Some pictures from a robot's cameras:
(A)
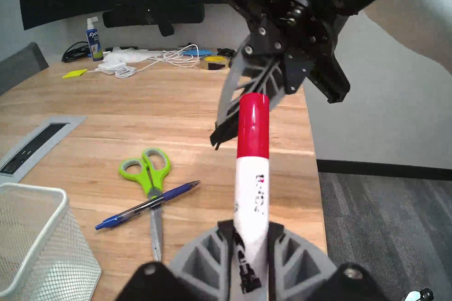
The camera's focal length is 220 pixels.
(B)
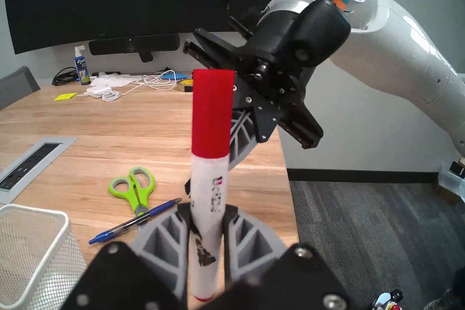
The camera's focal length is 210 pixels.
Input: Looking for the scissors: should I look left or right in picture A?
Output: left
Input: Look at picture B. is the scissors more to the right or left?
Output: left
